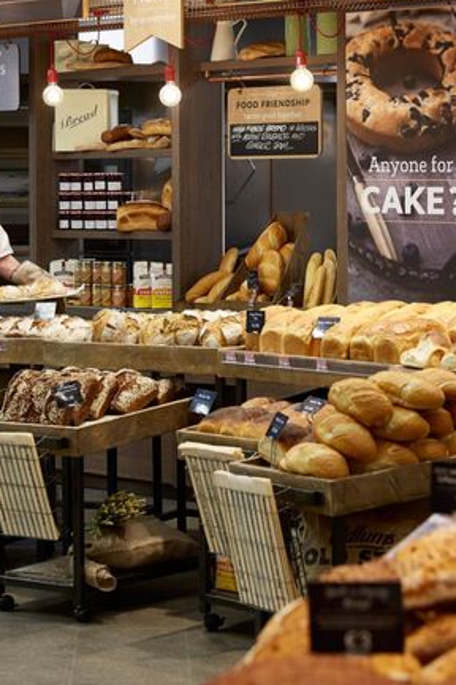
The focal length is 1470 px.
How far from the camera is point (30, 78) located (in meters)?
8.73

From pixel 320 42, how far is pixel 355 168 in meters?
0.78

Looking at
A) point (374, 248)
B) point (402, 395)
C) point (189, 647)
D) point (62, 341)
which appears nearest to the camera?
point (402, 395)

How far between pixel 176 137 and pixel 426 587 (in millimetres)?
6355

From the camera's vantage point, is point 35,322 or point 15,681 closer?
point 15,681

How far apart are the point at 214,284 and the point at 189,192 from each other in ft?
1.97

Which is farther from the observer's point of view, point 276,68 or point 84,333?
point 276,68

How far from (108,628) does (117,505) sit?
549 millimetres

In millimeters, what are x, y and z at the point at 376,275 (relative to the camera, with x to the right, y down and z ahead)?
(757, -344, 7477)

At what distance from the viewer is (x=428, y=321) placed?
531cm

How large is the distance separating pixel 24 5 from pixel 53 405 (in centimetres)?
346

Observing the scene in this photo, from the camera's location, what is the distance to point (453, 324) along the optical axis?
539 centimetres

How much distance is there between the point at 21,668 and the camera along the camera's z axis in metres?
5.02

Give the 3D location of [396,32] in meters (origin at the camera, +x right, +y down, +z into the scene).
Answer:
(0.84, -1.55, 7.26)

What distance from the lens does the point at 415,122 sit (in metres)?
7.25

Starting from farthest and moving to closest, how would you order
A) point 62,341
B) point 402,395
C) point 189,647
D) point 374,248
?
point 374,248 → point 62,341 → point 189,647 → point 402,395

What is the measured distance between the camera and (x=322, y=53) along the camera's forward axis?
7.77 m

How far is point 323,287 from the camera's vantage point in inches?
306

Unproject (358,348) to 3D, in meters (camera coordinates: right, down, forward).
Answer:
(0.47, 0.02, 5.27)

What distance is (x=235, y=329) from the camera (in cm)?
601

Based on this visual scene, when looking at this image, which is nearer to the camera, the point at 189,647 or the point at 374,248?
the point at 189,647

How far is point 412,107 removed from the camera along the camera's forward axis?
285 inches

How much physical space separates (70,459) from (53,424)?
0.74 ft
